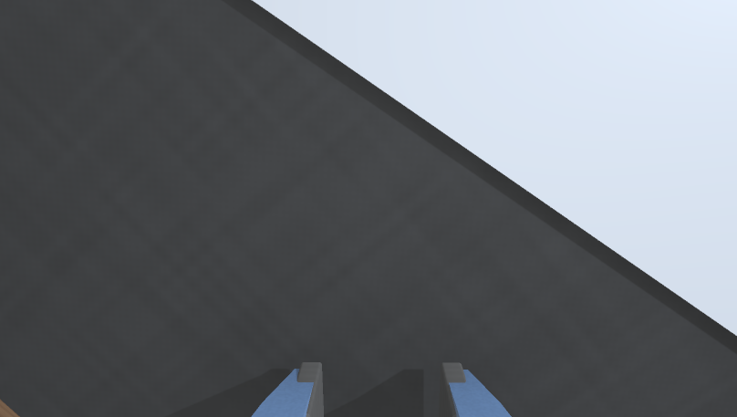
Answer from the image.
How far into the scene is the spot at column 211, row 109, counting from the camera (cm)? 10cm.
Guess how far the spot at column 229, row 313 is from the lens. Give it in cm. 11cm.
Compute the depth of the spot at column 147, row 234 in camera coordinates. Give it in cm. 11cm.
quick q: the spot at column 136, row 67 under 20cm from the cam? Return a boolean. True
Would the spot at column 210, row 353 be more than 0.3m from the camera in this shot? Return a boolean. False
